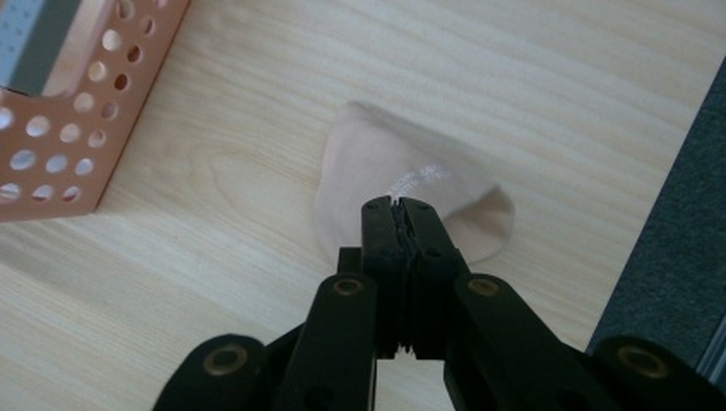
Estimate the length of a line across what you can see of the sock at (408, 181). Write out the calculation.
True size ≈ 8.8 cm
Edges: (318, 183), (493, 181)
Size in pixels = √((493 − 318)² + (183 − 181)²) = 175 px
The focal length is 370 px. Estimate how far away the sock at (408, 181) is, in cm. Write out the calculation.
Distance from the camera = focal length × true size / size in pixels = 370 × 8.8 / 175 = 18.6 cm
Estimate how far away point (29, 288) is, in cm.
20.6
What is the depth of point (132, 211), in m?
0.20
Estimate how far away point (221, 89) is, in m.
0.20
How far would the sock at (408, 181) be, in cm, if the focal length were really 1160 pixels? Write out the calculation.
Distance from the camera = focal length × true size / size in pixels = 1160 × 8.8 / 175 = 58.3 cm
